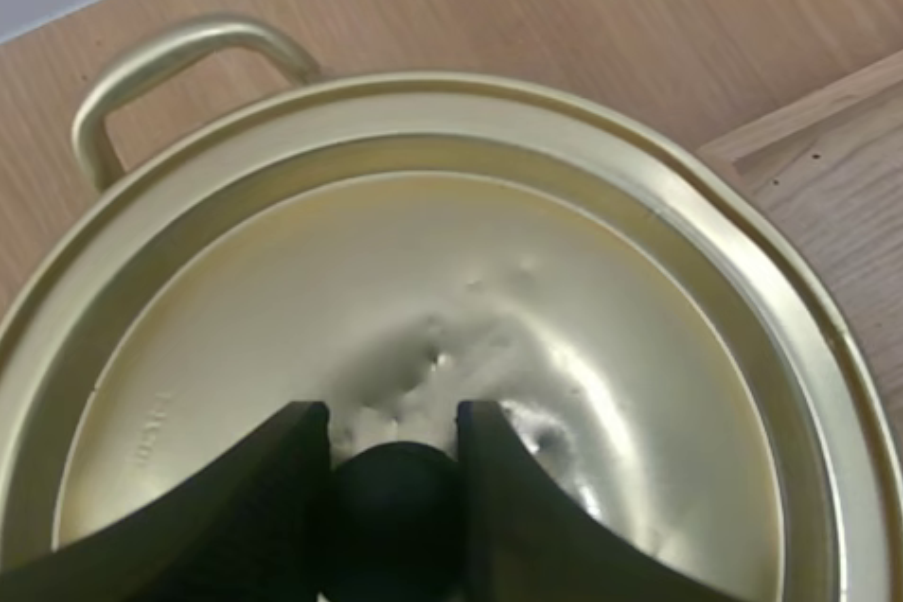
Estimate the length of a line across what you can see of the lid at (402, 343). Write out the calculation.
Actual size ≈ 15.8 cm
Edges: (17, 299), (875, 398)
Size in the image = sqrt((875 - 17)^2 + (398 - 299)^2) = 864 px
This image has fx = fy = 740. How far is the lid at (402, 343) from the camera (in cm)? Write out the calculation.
Distance = focal length * actual size / size in the image = 740 * 15.8 / 864 = 13.5 cm
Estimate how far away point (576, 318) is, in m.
0.140
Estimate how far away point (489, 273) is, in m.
0.143
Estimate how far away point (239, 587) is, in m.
0.085
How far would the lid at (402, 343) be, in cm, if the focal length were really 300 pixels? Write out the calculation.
Distance = focal length * actual size / size in the image = 300 * 15.8 / 864 = 5.5 cm
